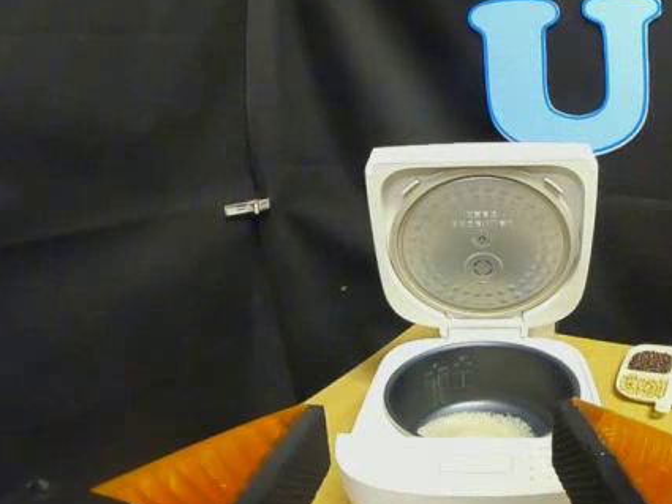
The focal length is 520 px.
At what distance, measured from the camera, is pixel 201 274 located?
1043 millimetres

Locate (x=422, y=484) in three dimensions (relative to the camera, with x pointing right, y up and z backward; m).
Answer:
(0.055, -0.200, -0.341)

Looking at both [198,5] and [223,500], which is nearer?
[223,500]

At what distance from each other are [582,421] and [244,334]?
1064 mm

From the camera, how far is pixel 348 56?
0.907 meters

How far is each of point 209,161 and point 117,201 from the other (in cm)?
21.9

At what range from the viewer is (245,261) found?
1.116 m

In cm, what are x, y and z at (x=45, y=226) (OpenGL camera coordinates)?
(-52.4, 3.0, -79.9)

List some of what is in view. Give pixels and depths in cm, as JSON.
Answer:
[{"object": "white rice cooker", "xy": [468, 496], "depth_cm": 31.9}]

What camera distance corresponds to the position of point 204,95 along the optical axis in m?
0.965

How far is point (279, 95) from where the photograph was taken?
102.2cm

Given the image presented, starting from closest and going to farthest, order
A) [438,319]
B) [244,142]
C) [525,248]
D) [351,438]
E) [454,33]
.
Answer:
[351,438] < [525,248] < [438,319] < [454,33] < [244,142]

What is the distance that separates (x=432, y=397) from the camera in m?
0.569

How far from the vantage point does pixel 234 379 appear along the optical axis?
113.8cm

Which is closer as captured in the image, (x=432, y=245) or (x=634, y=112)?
(x=432, y=245)

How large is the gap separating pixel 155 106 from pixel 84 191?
0.230 meters

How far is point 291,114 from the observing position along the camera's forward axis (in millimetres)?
1027

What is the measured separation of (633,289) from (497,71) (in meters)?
0.487
